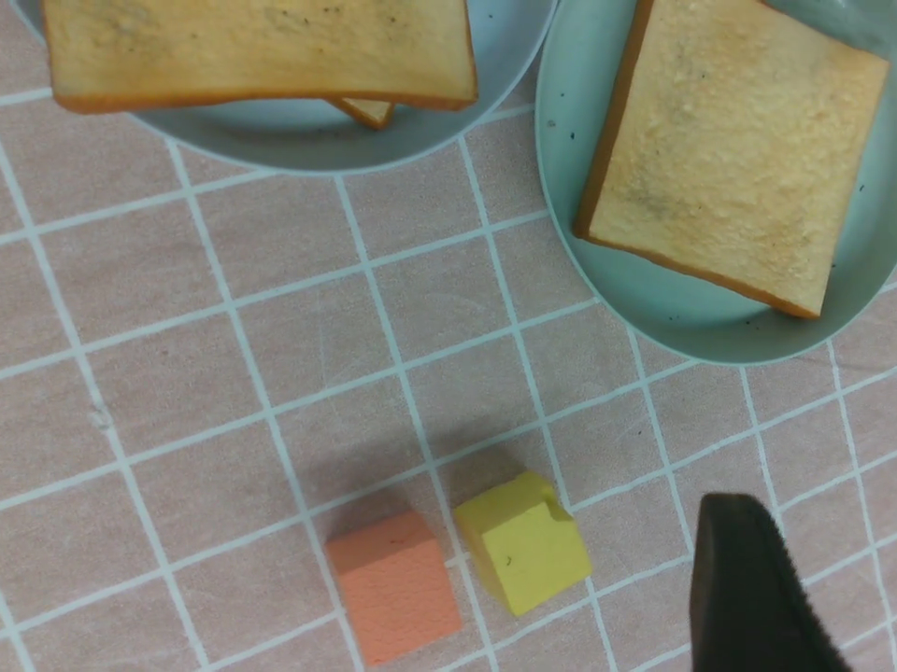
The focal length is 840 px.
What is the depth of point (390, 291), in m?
0.315
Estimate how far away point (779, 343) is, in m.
0.368
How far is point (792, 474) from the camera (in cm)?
39.3
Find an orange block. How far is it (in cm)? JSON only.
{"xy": [384, 558], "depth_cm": 28.6}
